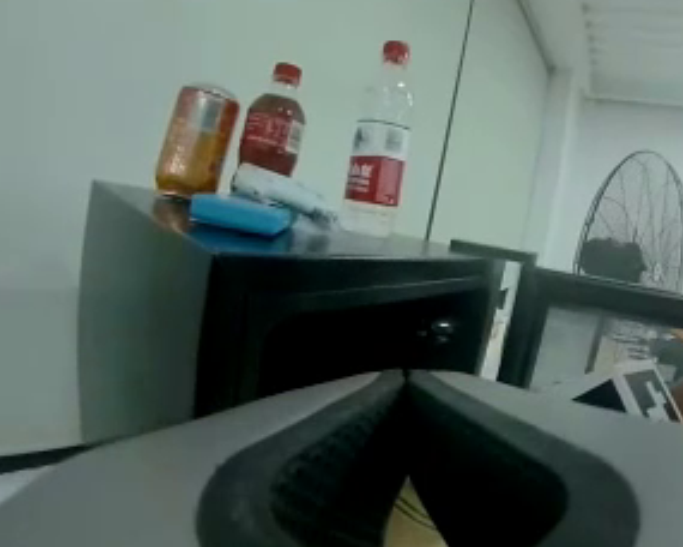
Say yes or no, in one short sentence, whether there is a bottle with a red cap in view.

Yes, there is a bottle with a red cap.

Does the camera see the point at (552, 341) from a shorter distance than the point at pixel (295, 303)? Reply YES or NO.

NO

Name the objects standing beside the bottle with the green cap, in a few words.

No green cap; the bottle caps are red.

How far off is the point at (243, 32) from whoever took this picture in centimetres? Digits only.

69.1

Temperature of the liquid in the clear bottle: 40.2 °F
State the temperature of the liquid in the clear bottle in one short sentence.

The liquid in the clear bottle is at 40.2 °F.

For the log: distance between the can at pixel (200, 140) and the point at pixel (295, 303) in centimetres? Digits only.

22.8

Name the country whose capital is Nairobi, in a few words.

It is Kenya.

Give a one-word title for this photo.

Drinks

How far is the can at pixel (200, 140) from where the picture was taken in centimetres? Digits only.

33.6

